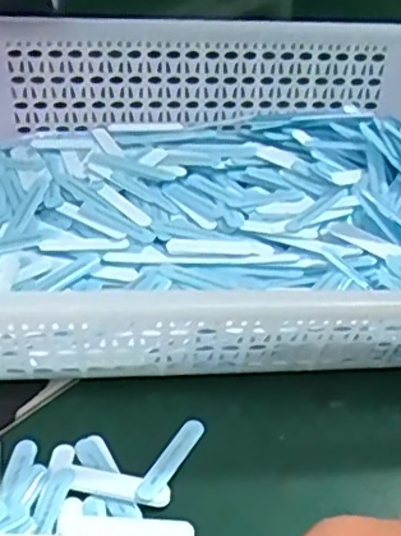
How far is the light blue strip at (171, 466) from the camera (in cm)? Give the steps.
Edges: (201, 421), (140, 503)
Actual size: about 4.8 cm
Size in pixels = sqrt((201 - 140)^2 + (503 - 421)^2) = 102 px
Focal length: about 720 px
Distance from the camera = focal length * actual size / size in pixels = 720 * 4.8 / 102 = 33.9 cm
